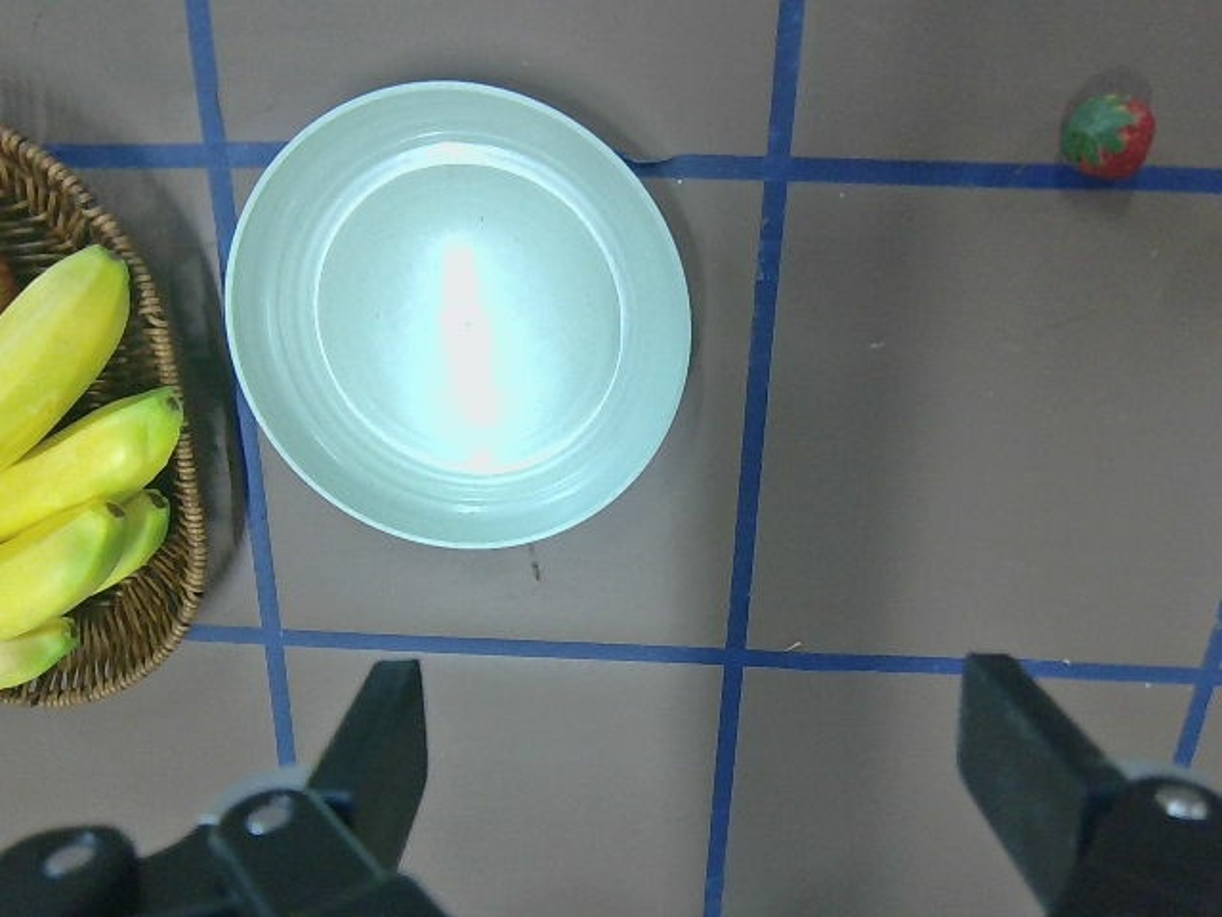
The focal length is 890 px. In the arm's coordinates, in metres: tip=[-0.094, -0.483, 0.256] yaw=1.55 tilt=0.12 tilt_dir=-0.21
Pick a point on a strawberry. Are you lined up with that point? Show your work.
Strawberry: at (1110, 132)
Going straight down, the gripper lands at: (677, 369)
Gap right in the image ≈ 0.164 m
Gap up in the image ≈ 0.090 m
Image right, in the arm's axes = (cos(yaw), sin(yaw)) = (cos(1.55), sin(1.55)) = (0.021, 1.000)
Image up, in the arm's axes = (-sin(yaw), cos(yaw)) = (-1.000, 0.021)
Move = gap right × image right + gap up × image up = 0.164 × (0.021, 1.000) + 0.090 × (-1.000, 0.021) = (-0.087, 0.166) m
New position = tip + move = (-0.094, -0.483) + (-0.087, 0.166) = (-0.181, -0.317) m
Length of the move = √((-0.087)² + 0.166²) = 0.187 m
Lined up (within 0.02 m)? 0.187 ≥ 0.02, so no
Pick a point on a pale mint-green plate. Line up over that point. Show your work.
Pale mint-green plate: at (461, 316)
Going straight down, the gripper lands at: (677, 369)
Gap right in the image ≈ -0.093 m
Gap up in the image ≈ 0.022 m
Image right, in the arm's axes = (cos(yaw), sin(yaw)) = (cos(1.55), sin(1.55)) = (0.021, 1.000)
Image up, in the arm's axes = (-sin(yaw), cos(yaw)) = (-1.000, 0.021)
Move = gap right × image right + gap up × image up = -0.093 × (0.021, 1.000) + 0.022 × (-1.000, 0.021) = (-0.024, -0.093) m
New position = tip + move = (-0.094, -0.483) + (-0.024, -0.093) = (-0.118, -0.576) m
Length of the move = √((-0.024)² + (-0.093)²) = 0.096 m
Lined up to begin with (within 0.02 m)? 0.096 ≥ 0.02, so no
